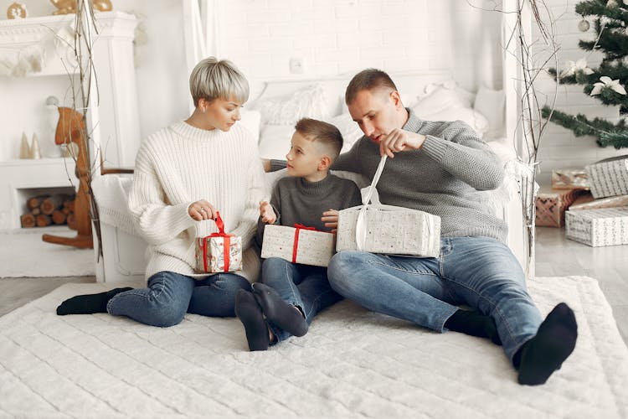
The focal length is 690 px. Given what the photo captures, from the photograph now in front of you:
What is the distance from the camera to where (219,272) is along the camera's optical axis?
2213 millimetres

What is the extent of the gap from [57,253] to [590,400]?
301 cm

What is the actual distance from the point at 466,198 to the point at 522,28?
898 mm

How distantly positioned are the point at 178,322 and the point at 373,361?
0.71 meters

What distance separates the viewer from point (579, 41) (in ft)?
13.4

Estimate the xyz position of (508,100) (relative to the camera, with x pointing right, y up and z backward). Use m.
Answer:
(0.82, 0.45, -2.89)

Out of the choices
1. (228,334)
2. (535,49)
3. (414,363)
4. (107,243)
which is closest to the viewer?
(414,363)

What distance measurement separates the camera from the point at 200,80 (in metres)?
2.21

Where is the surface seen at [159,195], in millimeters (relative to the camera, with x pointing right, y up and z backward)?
(-526, 47, -2344)

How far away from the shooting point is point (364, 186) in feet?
7.89

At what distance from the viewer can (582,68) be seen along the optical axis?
3.64 m

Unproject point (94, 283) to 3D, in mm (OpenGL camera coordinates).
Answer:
(-922, -311, -2889)

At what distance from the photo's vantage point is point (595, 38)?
13.1 ft

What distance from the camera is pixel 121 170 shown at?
126 inches

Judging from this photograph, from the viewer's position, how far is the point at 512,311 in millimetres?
1692

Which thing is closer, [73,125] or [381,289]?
[381,289]

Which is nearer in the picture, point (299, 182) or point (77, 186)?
point (299, 182)

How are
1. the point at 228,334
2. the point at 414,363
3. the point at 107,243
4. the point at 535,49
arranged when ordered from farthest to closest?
1. the point at 535,49
2. the point at 107,243
3. the point at 228,334
4. the point at 414,363

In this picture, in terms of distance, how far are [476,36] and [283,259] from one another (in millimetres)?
2304

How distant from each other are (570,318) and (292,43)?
9.67 ft

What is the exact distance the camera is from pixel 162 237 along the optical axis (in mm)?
2268

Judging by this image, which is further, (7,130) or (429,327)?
(7,130)

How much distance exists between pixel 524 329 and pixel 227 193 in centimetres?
114
